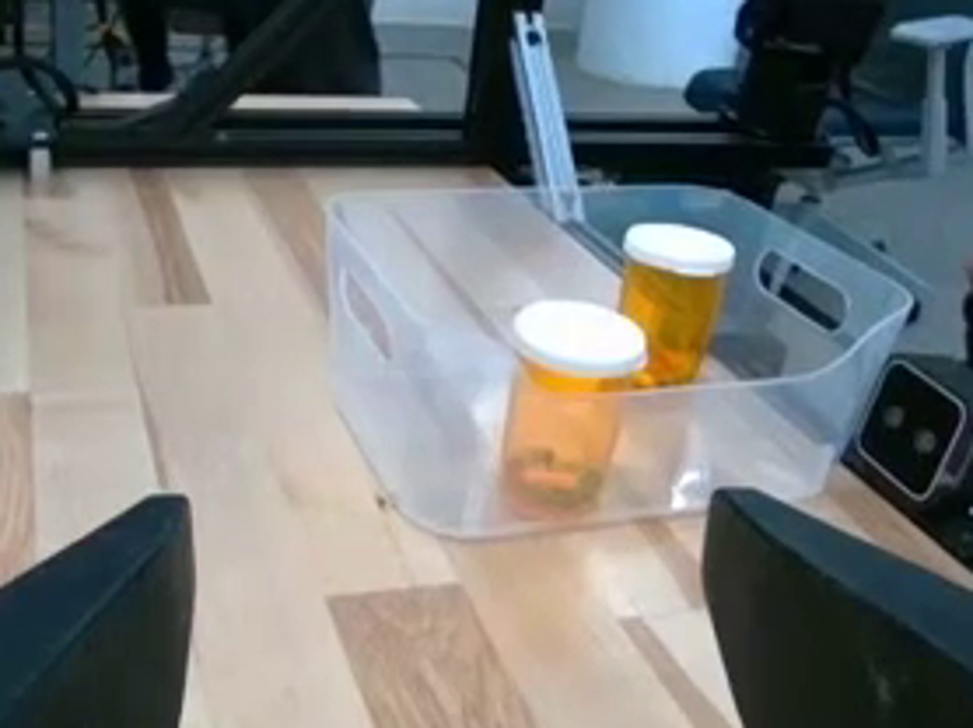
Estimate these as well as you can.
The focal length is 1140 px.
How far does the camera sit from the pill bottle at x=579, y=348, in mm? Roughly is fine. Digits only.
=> 386
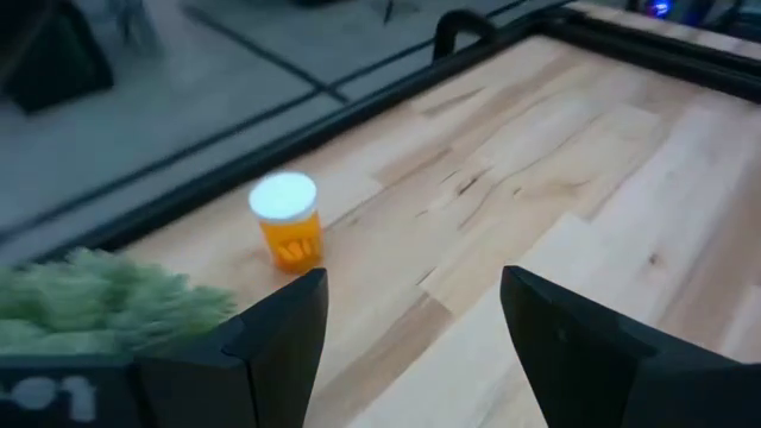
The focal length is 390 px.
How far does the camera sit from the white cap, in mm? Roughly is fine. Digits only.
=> 259
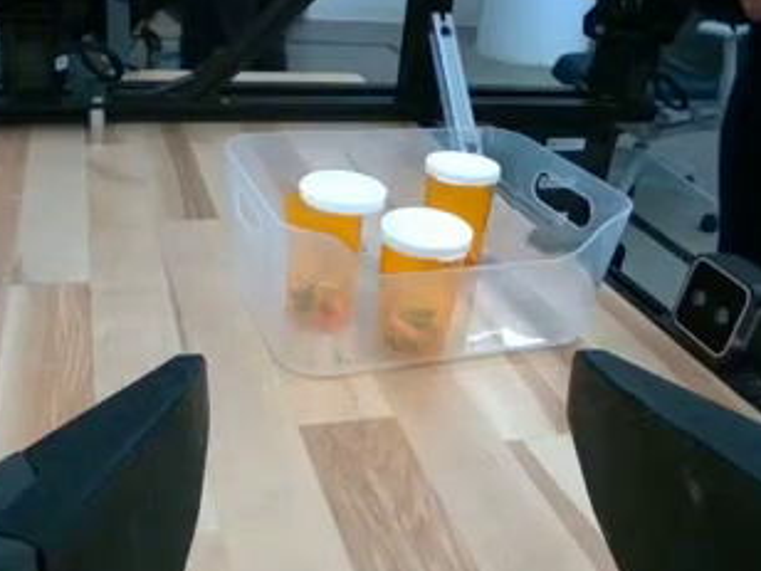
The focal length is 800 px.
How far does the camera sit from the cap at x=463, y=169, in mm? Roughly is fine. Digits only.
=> 435
